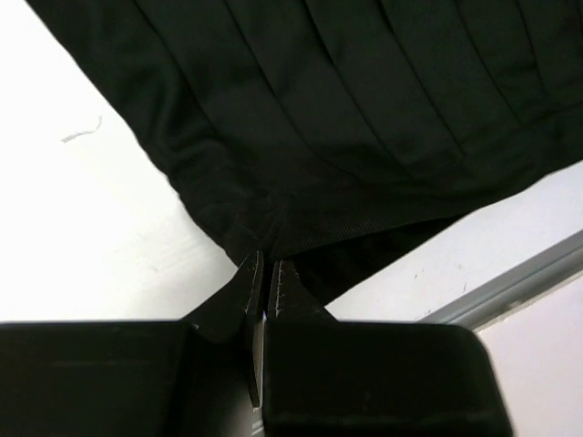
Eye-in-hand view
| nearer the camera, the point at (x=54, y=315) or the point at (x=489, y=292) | point at (x=54, y=315) |
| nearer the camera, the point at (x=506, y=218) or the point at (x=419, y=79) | point at (x=419, y=79) |
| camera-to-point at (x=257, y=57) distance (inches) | 8.1 |
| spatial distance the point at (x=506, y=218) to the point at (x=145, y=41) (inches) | 11.3 |
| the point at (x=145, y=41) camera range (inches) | 7.8 |
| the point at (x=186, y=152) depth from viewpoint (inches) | 8.3 |
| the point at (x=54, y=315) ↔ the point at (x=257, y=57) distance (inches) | 8.0 |
